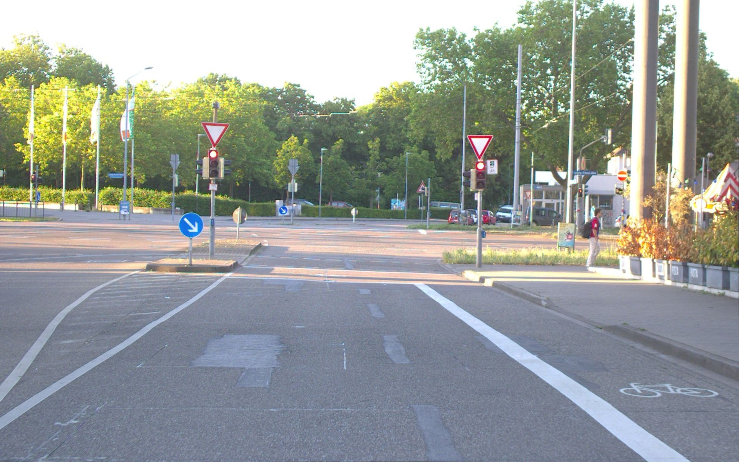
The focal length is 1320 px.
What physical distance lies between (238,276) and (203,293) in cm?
536

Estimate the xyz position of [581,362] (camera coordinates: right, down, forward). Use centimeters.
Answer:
(217, 137, 1335)

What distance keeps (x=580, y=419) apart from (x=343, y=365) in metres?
3.78

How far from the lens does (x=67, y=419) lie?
30.8 feet

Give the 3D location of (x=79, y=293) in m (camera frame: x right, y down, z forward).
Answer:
(-5.09, 1.18, 23.28)

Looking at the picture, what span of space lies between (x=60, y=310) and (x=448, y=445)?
39.1 feet

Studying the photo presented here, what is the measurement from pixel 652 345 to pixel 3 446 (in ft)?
29.5

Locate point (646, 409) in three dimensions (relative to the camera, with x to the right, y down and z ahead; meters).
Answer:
(2.16, 1.41, 10.21)

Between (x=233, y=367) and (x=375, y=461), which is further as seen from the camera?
(x=233, y=367)

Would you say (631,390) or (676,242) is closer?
(631,390)

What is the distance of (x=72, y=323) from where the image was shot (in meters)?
17.2

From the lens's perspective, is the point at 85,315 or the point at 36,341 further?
the point at 85,315

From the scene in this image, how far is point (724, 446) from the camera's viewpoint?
8617mm

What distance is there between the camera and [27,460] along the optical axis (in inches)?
313

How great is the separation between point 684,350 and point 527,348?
71.1 inches

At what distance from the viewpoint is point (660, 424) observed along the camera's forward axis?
9.47 meters

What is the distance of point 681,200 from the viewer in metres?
34.1

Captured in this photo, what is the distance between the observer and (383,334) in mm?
16384

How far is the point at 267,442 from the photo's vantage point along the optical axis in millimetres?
8621

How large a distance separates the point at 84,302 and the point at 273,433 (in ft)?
42.0

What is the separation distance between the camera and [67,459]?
7.97 m

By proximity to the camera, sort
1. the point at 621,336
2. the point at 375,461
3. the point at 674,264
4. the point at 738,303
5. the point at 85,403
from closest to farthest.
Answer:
the point at 375,461 < the point at 85,403 < the point at 621,336 < the point at 738,303 < the point at 674,264

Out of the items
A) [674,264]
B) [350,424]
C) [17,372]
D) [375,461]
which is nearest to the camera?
[375,461]
